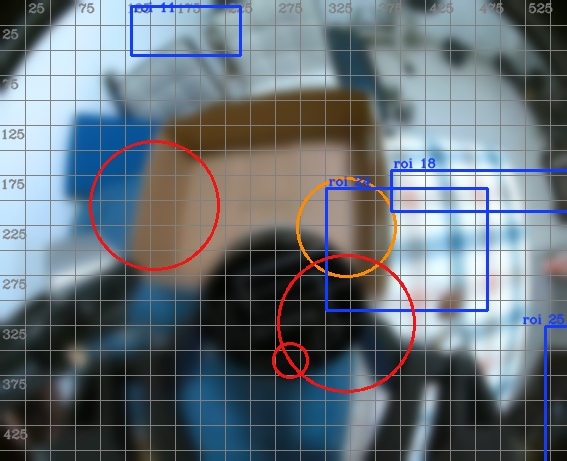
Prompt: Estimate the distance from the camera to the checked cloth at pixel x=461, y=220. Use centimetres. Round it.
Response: 23cm

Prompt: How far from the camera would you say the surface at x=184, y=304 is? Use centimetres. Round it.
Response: 33cm

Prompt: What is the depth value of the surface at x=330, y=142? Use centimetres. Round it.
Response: 30cm

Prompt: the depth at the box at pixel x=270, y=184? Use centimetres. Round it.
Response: 32cm

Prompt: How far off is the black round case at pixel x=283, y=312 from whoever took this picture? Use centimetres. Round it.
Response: 8cm

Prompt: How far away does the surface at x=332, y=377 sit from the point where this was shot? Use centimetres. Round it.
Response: 25cm

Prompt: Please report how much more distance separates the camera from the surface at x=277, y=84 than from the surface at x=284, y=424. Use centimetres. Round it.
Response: 50cm

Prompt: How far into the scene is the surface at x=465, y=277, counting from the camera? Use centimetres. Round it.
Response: 22cm

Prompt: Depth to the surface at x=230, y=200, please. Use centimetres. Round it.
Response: 34cm

